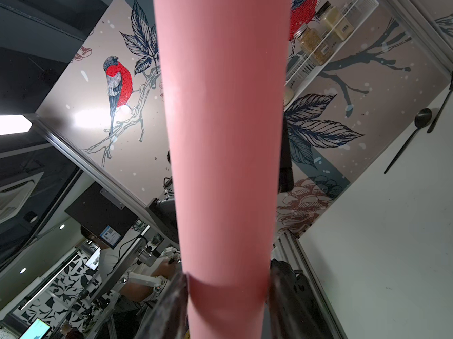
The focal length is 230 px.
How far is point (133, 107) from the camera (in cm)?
79.1
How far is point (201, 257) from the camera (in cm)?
8.2
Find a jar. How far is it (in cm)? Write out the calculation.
Location: (306, 34)
Edges: (298, 29), (327, 59)
Apparent size = sqrt((327 - 298)**2 + (59 - 29)**2) = 42 px
Physical size ~ 11.3 cm
Distance = focal length * physical size / apparent size = 230 * 11.3 / 42 = 61.9 cm
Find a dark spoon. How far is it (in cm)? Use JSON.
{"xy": [424, 116], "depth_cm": 63.4}
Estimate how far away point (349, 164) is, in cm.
80.4
